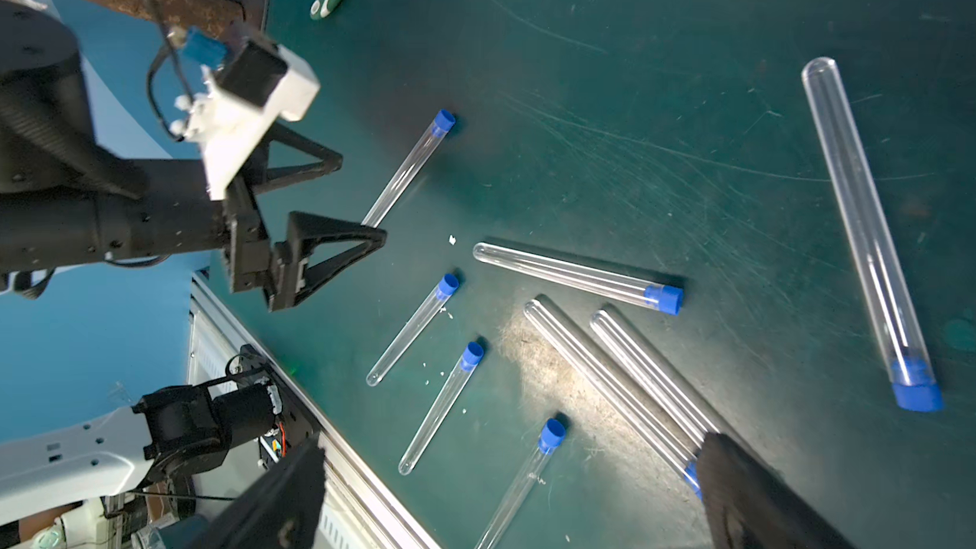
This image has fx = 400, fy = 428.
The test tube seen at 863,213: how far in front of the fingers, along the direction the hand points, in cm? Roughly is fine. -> 12 centimeters forward.
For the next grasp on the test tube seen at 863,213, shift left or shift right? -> Right, I think.
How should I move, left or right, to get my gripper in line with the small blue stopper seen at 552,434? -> Right, I think.
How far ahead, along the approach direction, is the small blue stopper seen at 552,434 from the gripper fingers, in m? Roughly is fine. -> About 0.14 meters.
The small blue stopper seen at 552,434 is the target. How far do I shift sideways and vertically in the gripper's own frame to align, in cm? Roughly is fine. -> Shift 3 centimeters right and 16 centimeters down.
